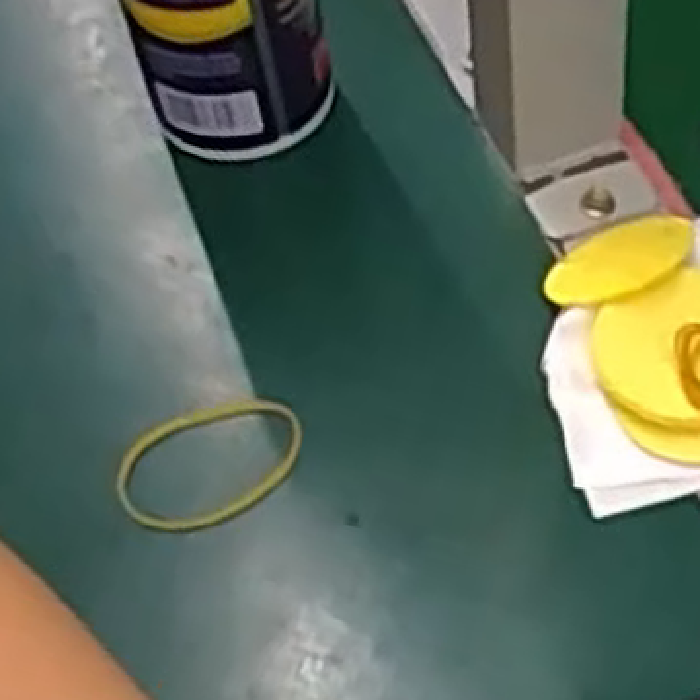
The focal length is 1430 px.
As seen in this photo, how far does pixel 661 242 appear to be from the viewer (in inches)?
17.68

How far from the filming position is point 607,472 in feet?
1.36

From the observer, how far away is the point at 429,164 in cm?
51.9

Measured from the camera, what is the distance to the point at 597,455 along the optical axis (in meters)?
0.42

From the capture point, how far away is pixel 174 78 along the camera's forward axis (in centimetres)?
50.6

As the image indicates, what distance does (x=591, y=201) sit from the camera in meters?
0.49

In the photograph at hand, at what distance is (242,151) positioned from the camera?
526 millimetres

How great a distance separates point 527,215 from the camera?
0.49 meters

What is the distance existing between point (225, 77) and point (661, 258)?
0.538 feet

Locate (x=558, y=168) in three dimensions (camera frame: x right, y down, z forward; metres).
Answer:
(0.073, -0.063, 0.501)

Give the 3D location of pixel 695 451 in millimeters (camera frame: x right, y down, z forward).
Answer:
(101, 30, 411)

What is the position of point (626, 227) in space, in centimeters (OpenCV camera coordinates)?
(9.1, -4.0, 46.7)

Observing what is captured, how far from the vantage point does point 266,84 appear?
505 mm
